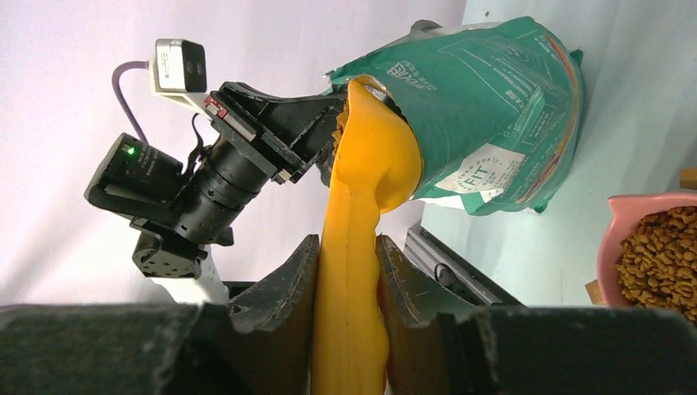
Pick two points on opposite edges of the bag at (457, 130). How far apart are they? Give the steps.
Real size ≈ 15.5 cm
Opposite edges: (454, 28), (460, 207)
Size in pixels = sqrt((460 - 454)^2 + (207 - 28)^2) = 179 px
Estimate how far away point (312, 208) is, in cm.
84.3
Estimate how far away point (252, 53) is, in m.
0.72
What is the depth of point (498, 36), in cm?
30.4
